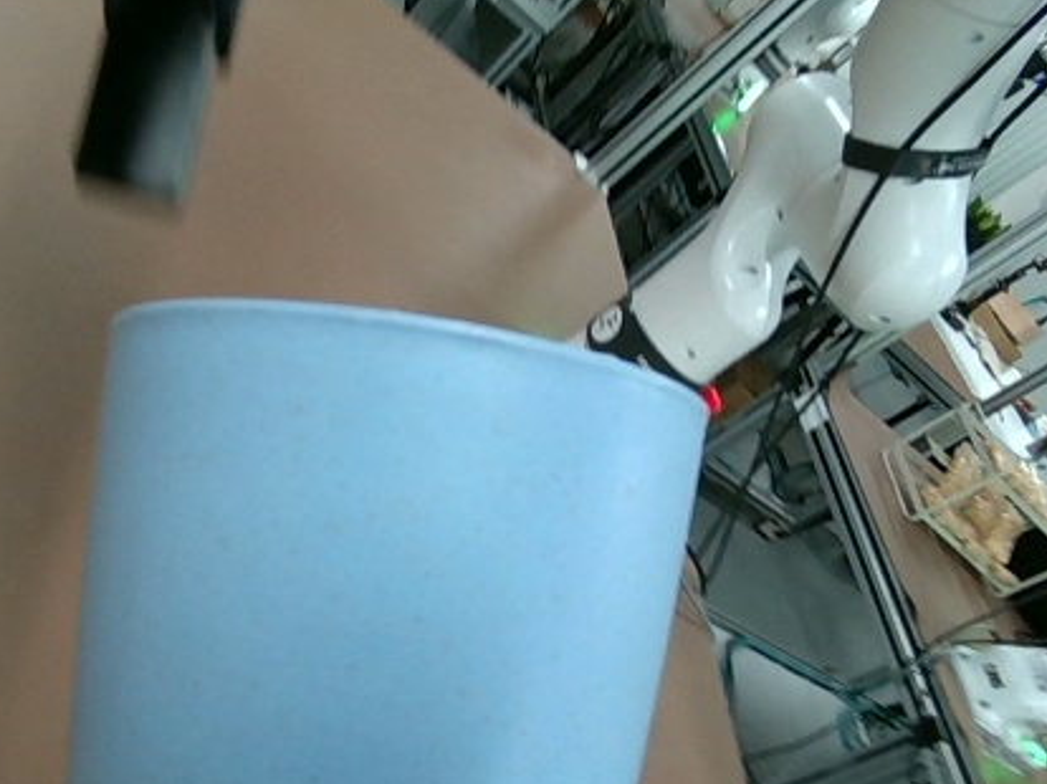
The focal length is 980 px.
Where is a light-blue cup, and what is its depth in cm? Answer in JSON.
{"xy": [390, 534], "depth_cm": 9.1}
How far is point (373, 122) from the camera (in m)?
1.13
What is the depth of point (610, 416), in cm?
9.7
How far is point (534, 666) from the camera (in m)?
0.10
